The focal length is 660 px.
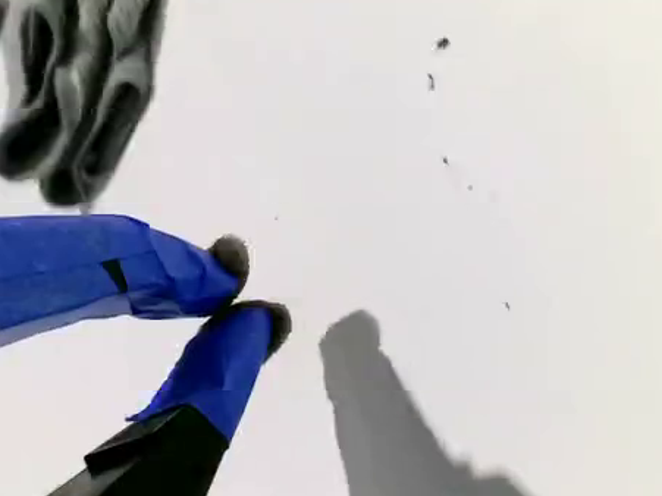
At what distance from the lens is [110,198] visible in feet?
0.871

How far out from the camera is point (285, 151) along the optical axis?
7.47 inches

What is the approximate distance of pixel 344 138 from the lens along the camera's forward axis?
0.563ft

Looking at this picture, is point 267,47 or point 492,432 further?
point 267,47

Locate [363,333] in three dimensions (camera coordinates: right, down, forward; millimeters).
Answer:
(7, 20, 154)

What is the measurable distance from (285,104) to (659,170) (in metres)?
0.111

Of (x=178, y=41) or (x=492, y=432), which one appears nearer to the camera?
(x=492, y=432)

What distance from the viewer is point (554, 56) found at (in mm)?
130

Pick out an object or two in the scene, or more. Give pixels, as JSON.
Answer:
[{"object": "towel", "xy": [75, 60]}]

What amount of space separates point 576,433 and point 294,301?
80mm

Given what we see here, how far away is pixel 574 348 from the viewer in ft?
0.381

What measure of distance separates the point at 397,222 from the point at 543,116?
0.130ft

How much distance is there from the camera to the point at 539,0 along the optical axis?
5.34 inches

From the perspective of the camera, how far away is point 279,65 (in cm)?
20.0

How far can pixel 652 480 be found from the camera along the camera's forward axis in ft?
0.342

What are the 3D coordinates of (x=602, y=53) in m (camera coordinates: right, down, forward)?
(0.049, -0.035, 0.123)

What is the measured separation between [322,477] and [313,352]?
29 mm
